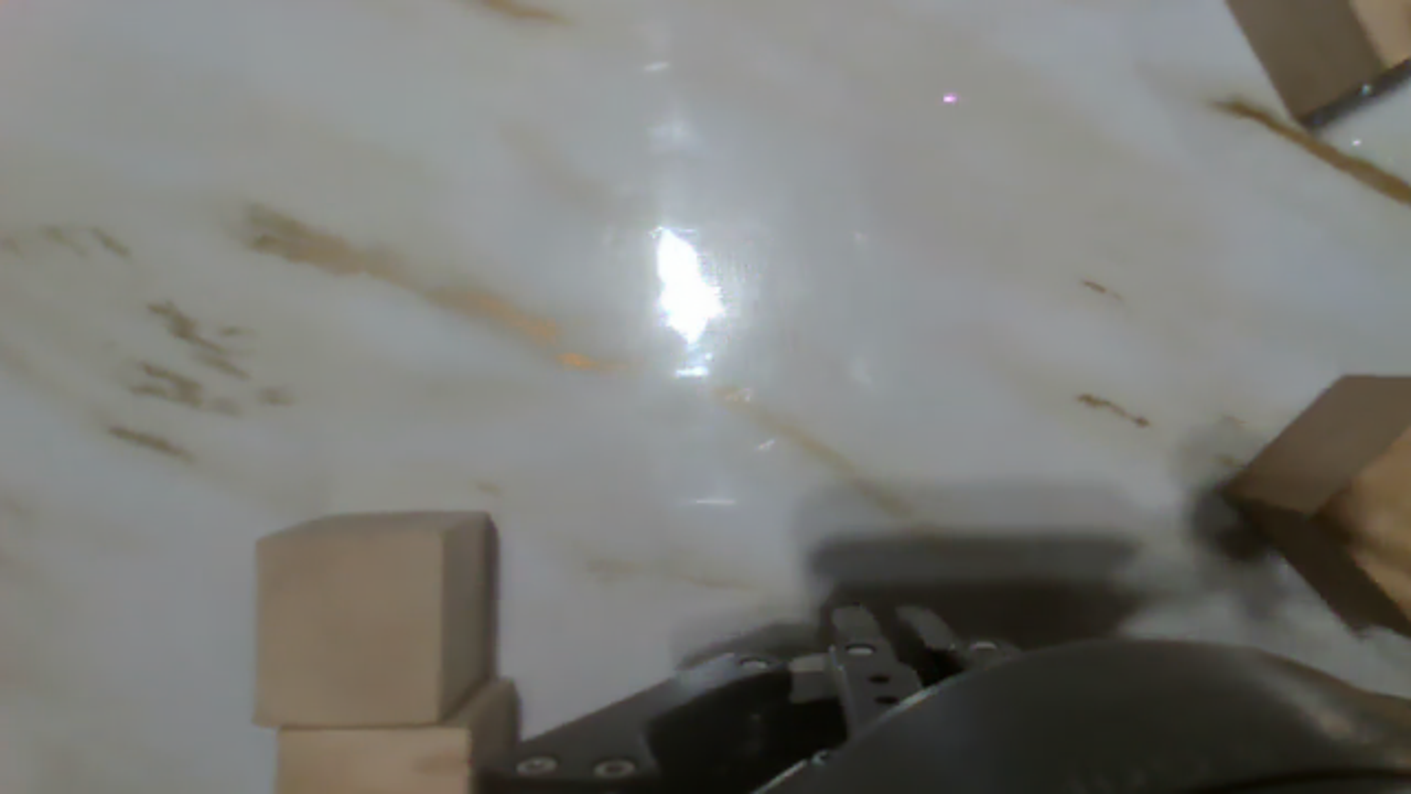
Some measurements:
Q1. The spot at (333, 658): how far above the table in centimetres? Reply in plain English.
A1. It's 5.0 cm up.

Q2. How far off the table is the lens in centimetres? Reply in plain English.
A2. The camera is at 30.5 cm.

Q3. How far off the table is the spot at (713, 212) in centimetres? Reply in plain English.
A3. Its height is 0.0 cm.

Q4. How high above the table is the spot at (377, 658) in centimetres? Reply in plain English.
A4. Its height is 5.0 cm.

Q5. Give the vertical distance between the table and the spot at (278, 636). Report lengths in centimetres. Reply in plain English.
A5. It's 5.1 cm up.

